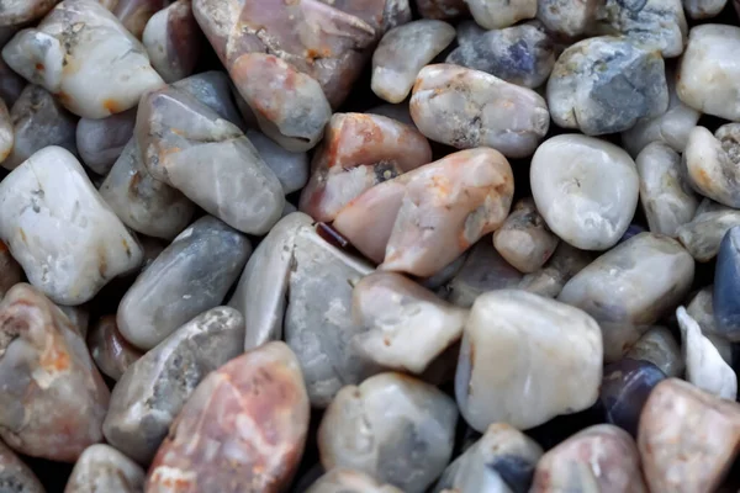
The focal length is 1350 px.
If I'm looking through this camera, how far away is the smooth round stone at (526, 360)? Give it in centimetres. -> 20.7 cm.
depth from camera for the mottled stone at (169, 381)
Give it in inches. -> 8.7 in.
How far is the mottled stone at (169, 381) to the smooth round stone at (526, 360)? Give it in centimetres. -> 5.8 cm.
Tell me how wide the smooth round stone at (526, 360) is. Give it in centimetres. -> 2.3 cm.
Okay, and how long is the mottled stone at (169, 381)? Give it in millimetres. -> 30 mm.
